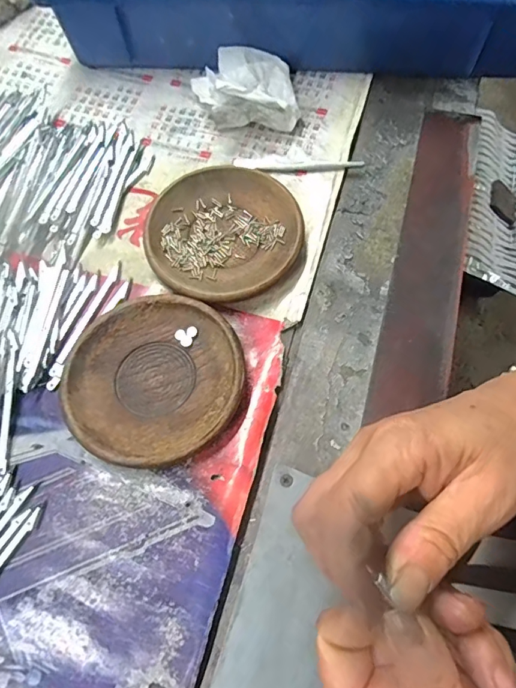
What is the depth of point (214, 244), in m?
0.33
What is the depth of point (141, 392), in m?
0.29
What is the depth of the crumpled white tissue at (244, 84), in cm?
38.5
